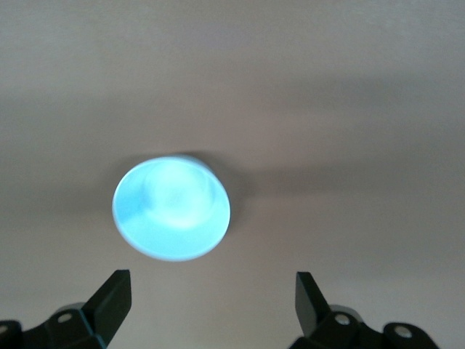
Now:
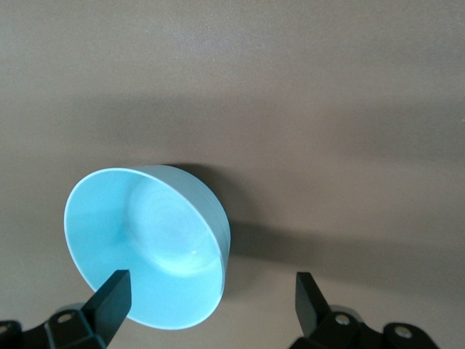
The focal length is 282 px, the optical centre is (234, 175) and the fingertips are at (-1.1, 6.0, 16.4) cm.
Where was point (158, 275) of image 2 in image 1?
[168, 231]
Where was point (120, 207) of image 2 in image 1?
[138, 190]
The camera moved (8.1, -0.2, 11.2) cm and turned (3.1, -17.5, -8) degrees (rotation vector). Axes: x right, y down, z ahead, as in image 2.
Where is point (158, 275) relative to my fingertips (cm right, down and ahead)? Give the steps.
Same point in image 1: (168, 231)
Lens distortion: small
Corrected for the turn = (168, 231) rotated by (-3.1, 17.5, 8) degrees = (247, 242)
Disparity in x = 247 − 158 = 89 px
Pixels from centre = 247 − 234 = 13 px
Depth = (focal length × move right − pixels from centre × move ahead) / disparity = (282 × 8.1 − 13 × 11.2) / 89 = (2284.2 − 145.6) / 89 = 2138.6 / 89 = 24.0 cm
Right of the camera = (x − centre x) × depth / focal length = (158 − 234) × 24.0 / 282 = -6.5 cm
Down from the camera = (y − centre y) × depth / focal length = (275 − 175) × 24.0 / 282 = 8.5 cm
Offset = (right, down, depth) − fingertips = (-6.5, 8.5, 24.0) − (-1.1, 6.0, 16.4) = (-5.4, 2.5, 7.6) cm
If I closed now, would that point be between the fingertips? no
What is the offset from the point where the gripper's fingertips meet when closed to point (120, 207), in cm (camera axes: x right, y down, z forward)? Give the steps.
Same point in image 1: (138, 190)
Lens distortion: small
Corrected for the turn = (138, 190) rotated by (-3.1, 17.5, 8) degrees = (225, 197)
Disparity in x = 225 − 120 = 105 px
Pixels from centre = 225 − 234 = -9 px
Depth = (focal length × move right − pixels from centre × move ahead) / disparity = (282 × 8.1 − (-9) × 11.2) / 105 = (2284.2 − (-100.8)) / 105 = 2385 / 105 = 22.7 cm
Right of the camera = (x − centre x) × depth / focal length = (120 − 234) × 22.7 / 282 = -9.2 cm
Down from the camera = (y − centre y) × depth / focal length = (207 − 175) × 22.7 / 282 = 2.6 cm
Offset = (right, down, depth) − fingertips = (-9.2, 2.6, 22.7) − (-1.1, 6.0, 16.4) = (-8.1, -3.4, 6.3) cm
If I closed now, would that point be between the fingertips? no
